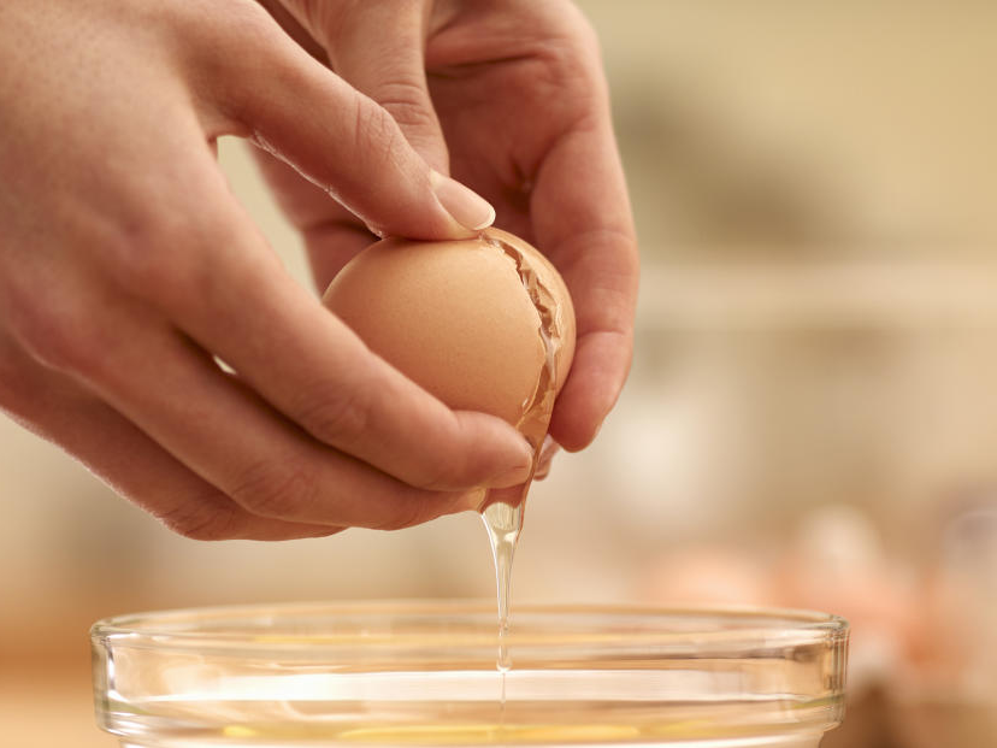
sensor-to-bowl rim distance: 40 centimetres.
estimated depth of the brown egg near (x=465, y=322): 40 centimetres.
distance the bowl rim near (x=395, y=641) to the brown egg near (x=465, y=322): 6 centimetres.
camera depth of the point at (x=378, y=153): 37 centimetres.
3D distance between the point at (x=121, y=83) and the point at (x=378, y=153): 5 centimetres.
the point at (x=260, y=452) depth value: 36 centimetres.
the point at (x=222, y=346) distance to camera: 35 centimetres.
sensor-to-point at (x=121, y=83) distance: 34 centimetres.
